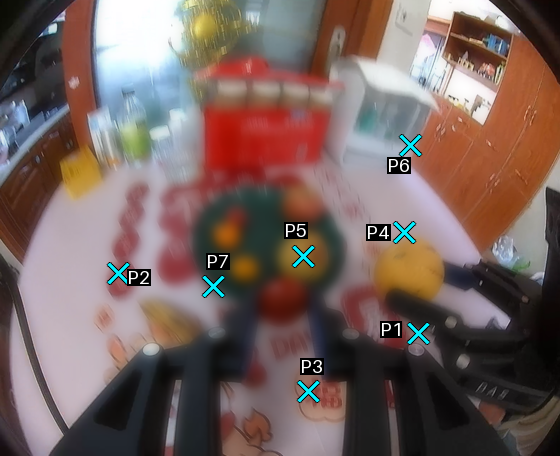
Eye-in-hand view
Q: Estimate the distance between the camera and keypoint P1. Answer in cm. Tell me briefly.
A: 28 centimeters or so.
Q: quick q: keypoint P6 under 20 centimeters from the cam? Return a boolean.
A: false
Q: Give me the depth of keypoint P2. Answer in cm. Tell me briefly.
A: Maybe 27 centimeters.
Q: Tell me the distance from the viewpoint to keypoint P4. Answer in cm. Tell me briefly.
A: 44 centimeters.
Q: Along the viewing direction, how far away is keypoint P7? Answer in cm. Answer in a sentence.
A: The depth is 29 centimeters.
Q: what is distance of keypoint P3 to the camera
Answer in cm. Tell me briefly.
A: Estimated at 22 centimeters.
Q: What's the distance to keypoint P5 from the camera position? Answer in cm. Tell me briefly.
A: Around 28 centimeters.
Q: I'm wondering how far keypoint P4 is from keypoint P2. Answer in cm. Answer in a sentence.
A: My estimate is 56 centimeters.
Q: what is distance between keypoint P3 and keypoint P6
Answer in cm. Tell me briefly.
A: Estimated: 63 centimeters.
